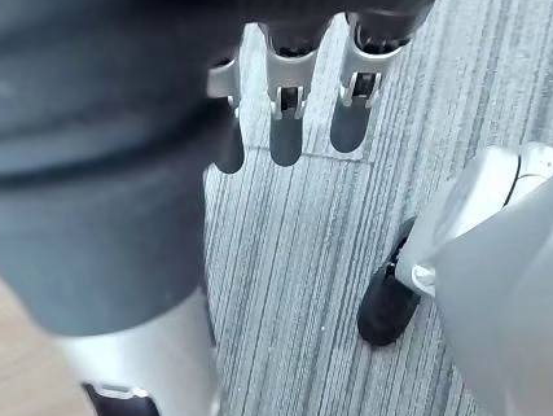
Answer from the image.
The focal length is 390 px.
From the lens, point (x=316, y=242) is about 0.61 m away.
Point (x=139, y=294) appears at a camera distance of 0.06 m.
Taking depth into account, point (x=339, y=353) and point (x=158, y=284) are 0.57 m apart.
The estimated depth of point (x=119, y=357) from the camera is 0.06 m.
